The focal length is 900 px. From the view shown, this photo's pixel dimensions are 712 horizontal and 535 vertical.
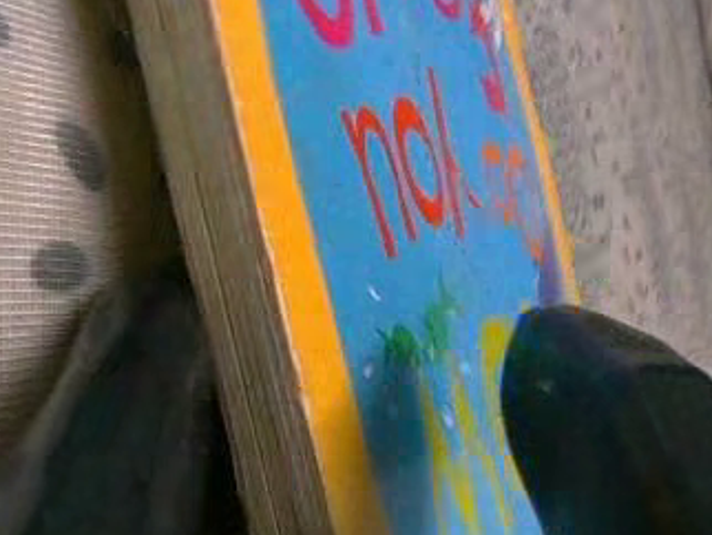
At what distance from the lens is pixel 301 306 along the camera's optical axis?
0.307ft

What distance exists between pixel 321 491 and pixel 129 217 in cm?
4.4

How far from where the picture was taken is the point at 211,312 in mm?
91

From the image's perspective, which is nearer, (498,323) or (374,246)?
(374,246)

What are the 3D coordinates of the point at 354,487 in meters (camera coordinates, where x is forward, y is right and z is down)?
(0.095, 0.000, 0.023)

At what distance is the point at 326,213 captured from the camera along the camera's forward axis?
0.106m

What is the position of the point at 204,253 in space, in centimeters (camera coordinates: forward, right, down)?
(9.2, -1.6, -0.1)

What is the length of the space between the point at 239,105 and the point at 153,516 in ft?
0.140

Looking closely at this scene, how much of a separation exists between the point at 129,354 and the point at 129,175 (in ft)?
0.115

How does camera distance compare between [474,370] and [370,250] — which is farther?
[474,370]

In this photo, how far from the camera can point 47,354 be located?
98 mm

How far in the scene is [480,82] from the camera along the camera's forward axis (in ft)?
0.637

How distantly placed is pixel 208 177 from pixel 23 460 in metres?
0.035

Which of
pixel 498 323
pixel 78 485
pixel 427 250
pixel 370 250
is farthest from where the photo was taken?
pixel 498 323

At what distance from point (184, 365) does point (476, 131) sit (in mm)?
108

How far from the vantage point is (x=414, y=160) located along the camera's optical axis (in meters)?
0.141

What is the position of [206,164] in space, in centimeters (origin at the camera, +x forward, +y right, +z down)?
(9.2, -1.5, -1.1)

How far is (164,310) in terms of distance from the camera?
0.093 meters

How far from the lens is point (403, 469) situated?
108 millimetres

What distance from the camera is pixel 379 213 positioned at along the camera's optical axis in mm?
121

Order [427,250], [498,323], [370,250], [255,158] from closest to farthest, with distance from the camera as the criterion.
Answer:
1. [255,158]
2. [370,250]
3. [427,250]
4. [498,323]
